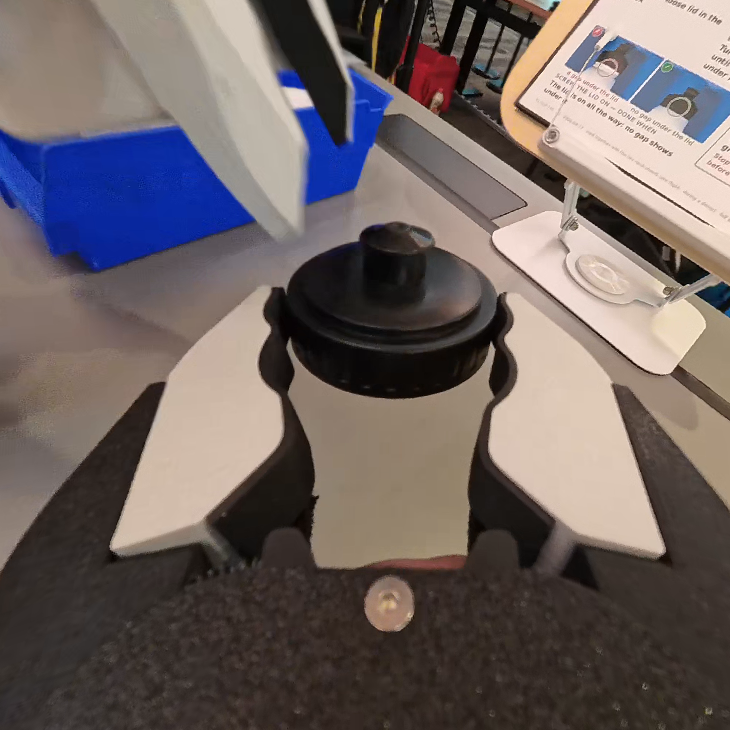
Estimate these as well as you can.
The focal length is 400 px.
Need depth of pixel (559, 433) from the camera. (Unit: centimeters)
7.6 centimeters
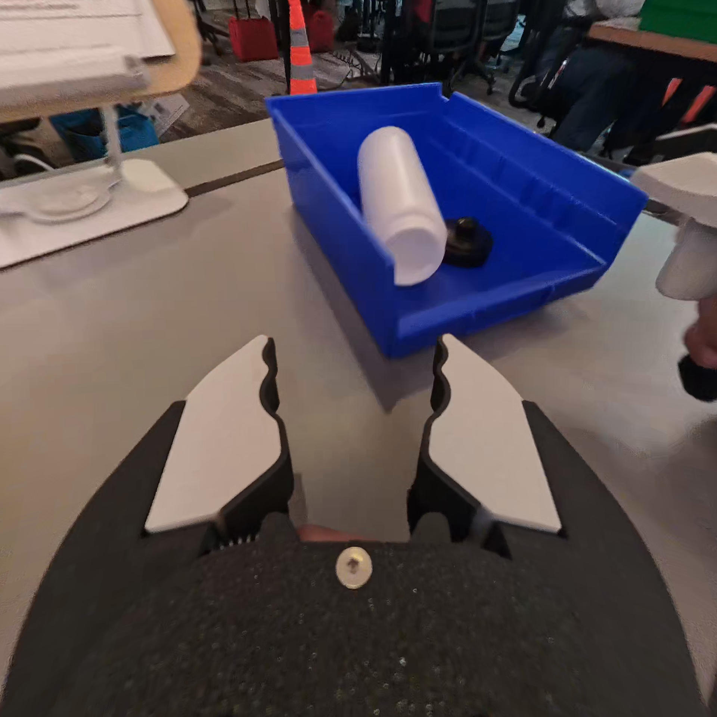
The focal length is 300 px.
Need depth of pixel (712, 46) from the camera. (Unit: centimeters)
88.3 centimeters
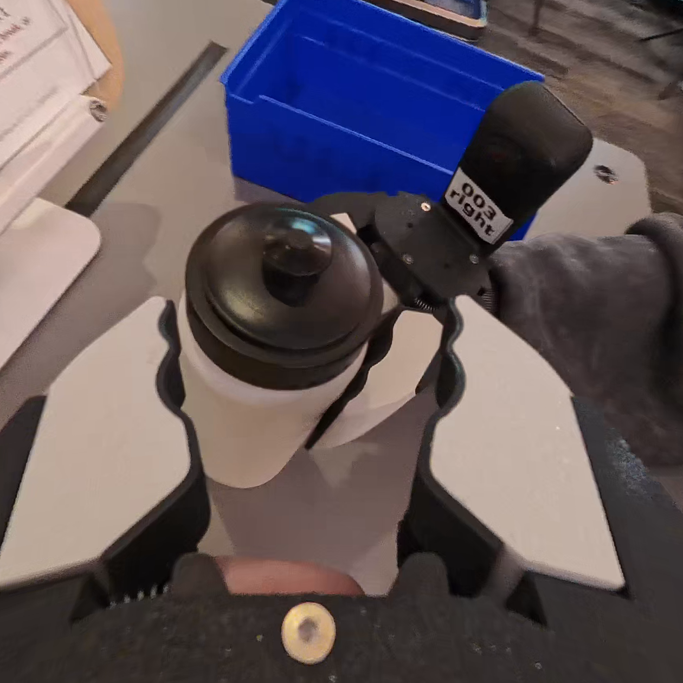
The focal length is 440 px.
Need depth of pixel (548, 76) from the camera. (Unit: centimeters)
209.5 centimeters
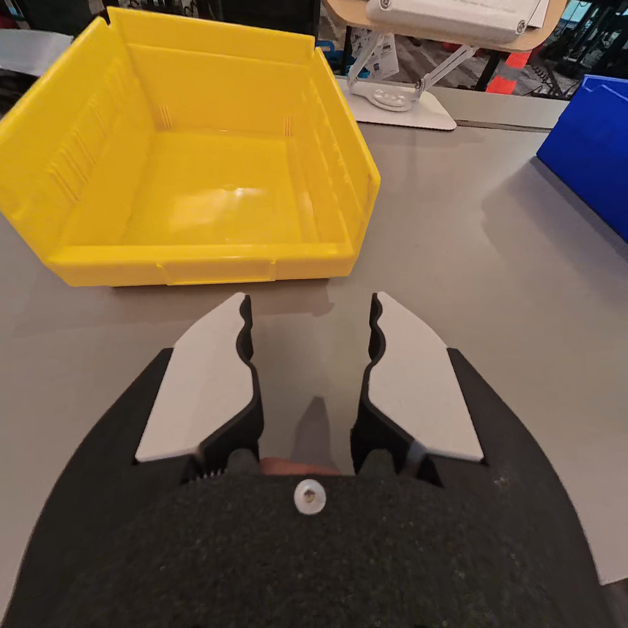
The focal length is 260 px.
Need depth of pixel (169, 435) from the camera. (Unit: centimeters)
6.3 centimeters
